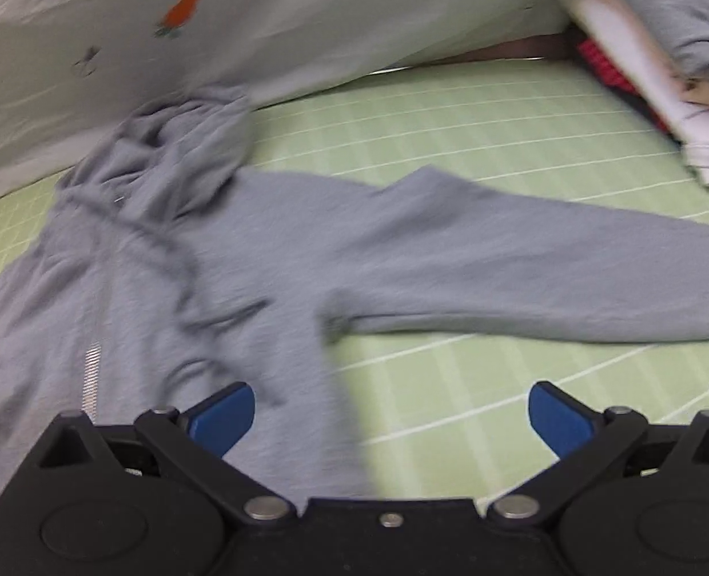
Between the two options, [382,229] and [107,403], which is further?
[382,229]

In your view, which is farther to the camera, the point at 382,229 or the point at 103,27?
the point at 103,27

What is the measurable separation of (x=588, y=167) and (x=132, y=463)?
405 millimetres

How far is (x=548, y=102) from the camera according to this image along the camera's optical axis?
1.418 feet

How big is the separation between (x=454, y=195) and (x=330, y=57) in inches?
10.67

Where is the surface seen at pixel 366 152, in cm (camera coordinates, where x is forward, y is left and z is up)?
(38.7, -1.0, 12.8)

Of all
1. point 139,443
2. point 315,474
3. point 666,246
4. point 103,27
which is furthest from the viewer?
point 103,27

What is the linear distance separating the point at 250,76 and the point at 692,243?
1.631 ft

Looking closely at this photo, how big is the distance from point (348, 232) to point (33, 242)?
33.5 centimetres

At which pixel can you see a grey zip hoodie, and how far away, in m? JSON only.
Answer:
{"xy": [203, 284], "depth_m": 0.287}

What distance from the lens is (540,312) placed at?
0.238 m

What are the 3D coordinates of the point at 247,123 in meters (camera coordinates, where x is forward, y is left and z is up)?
(0.394, 0.110, 0.163)

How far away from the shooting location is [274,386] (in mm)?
229

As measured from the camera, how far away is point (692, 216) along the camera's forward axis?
0.288 m

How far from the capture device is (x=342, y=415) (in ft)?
0.680

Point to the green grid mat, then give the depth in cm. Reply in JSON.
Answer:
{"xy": [501, 152], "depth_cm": 36.7}

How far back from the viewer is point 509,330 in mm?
239

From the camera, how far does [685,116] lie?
0.311 meters

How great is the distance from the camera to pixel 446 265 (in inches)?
10.79
